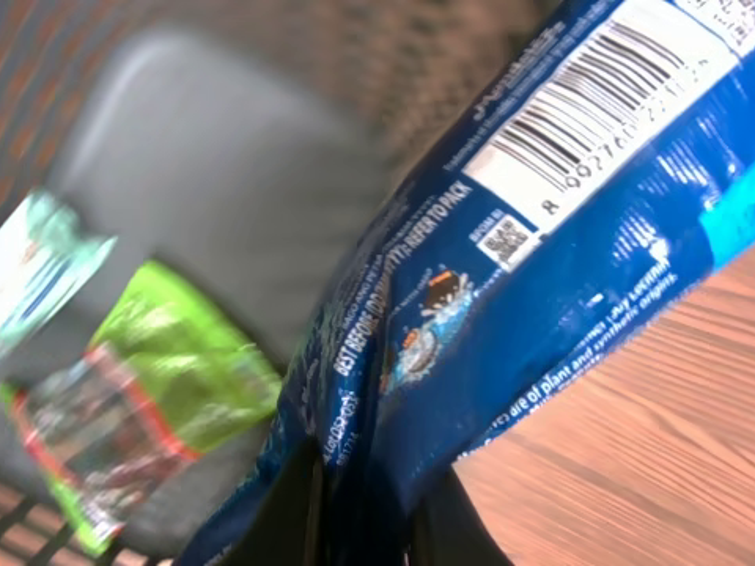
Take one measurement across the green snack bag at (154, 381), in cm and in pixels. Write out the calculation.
Real span ~ 16.4 cm
Opposite edges: (45, 471), (228, 322)
Span in pixels = sqrt((228 - 45)**2 + (471 - 322)**2) = 236 px
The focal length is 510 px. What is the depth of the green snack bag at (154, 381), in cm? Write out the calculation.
Distance = focal length * real span / span in pixels = 510 * 16.4 / 236 = 35.4 cm
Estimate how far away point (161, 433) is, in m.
0.363
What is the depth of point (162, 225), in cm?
37.8
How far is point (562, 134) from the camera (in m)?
0.084
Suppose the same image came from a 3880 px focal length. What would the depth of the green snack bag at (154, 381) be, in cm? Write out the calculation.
Distance = focal length * real span / span in pixels = 3880 * 16.4 / 236 = 269.6 cm
